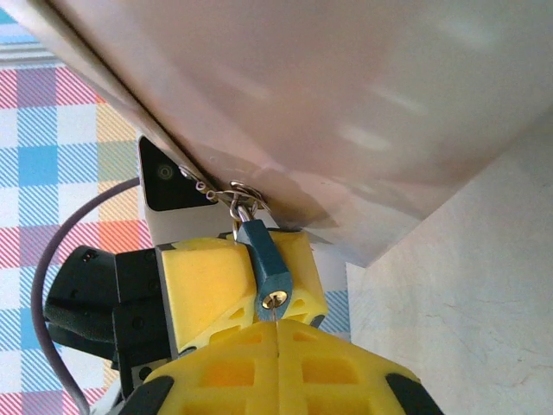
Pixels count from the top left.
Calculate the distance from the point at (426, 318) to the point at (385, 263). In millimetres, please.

A string stretched from the point at (426, 318) to the point at (385, 263) would measure 111 millimetres.

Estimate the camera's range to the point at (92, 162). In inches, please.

The range from the camera to the point at (92, 162) is 29.0 inches.

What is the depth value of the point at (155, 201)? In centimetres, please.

From where the picture was taken, the point at (155, 201) is about 17.7 centimetres away.

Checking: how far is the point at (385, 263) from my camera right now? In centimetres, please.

From the viewpoint of this photo, the point at (385, 263) is 41.3 centimetres away.

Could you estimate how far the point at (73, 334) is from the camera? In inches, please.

The distance between the lens and the point at (73, 334) is 9.0 inches.

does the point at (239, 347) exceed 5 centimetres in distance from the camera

yep

